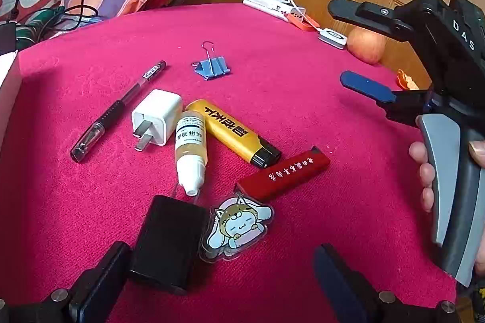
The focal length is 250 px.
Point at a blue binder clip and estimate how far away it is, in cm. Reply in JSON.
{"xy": [213, 67], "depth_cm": 22.9}
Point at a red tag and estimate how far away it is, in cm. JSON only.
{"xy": [272, 181], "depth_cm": 14.8}
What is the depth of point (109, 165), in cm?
14.7
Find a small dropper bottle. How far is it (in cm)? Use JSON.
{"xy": [190, 150], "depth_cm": 14.4}
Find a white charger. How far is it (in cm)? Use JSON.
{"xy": [155, 118], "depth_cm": 14.7}
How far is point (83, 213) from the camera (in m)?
0.124
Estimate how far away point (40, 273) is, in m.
0.096
